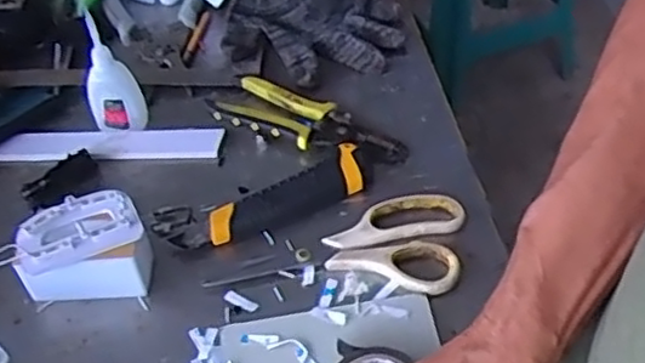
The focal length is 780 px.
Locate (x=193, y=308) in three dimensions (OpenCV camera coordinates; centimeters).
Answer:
(-9.0, 8.8, 53.9)

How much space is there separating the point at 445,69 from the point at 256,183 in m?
1.201

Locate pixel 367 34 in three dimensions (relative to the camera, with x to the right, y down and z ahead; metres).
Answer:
(0.043, -0.139, 0.741)

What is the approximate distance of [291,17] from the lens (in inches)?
29.71

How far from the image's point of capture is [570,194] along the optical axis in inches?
13.94

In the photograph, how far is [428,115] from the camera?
0.655m

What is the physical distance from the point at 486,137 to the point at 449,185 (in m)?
1.213

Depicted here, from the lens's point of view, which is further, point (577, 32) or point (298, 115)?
point (577, 32)

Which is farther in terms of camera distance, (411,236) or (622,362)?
(411,236)

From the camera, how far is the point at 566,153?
14.44 inches

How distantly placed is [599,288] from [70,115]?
506 millimetres

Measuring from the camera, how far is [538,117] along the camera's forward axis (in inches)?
71.67

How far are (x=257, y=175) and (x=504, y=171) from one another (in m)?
1.227

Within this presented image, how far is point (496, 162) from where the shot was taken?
1.765 m

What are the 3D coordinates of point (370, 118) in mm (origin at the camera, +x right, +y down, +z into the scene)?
(40, -53, 658)

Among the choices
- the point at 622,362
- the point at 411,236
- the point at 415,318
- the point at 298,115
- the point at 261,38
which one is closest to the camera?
the point at 622,362

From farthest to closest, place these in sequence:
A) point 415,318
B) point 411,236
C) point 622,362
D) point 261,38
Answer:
point 261,38, point 411,236, point 415,318, point 622,362

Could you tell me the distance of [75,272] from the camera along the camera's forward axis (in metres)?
0.527

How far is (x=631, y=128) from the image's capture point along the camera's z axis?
353 mm

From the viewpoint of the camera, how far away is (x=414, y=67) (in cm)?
70.8

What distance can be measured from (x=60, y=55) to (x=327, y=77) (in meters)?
0.272

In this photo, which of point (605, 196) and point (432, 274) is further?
point (432, 274)

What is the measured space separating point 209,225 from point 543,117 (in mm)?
1405
